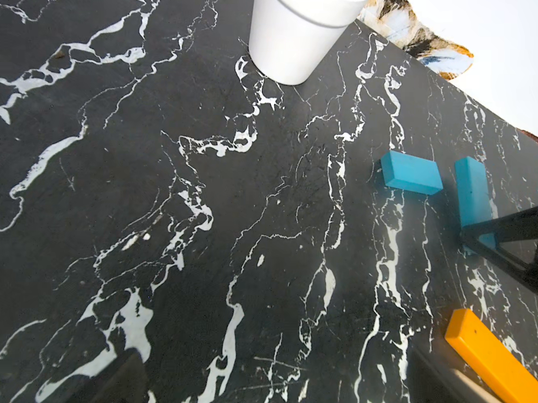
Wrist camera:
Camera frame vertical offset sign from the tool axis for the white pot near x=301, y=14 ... up
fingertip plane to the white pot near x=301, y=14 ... 0.17 m
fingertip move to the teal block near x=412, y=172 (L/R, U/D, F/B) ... 0.13 m to the right, 0.00 m up, 0.18 m forward
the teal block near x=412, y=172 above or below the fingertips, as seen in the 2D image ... above
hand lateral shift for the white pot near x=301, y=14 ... 0.02 m to the right
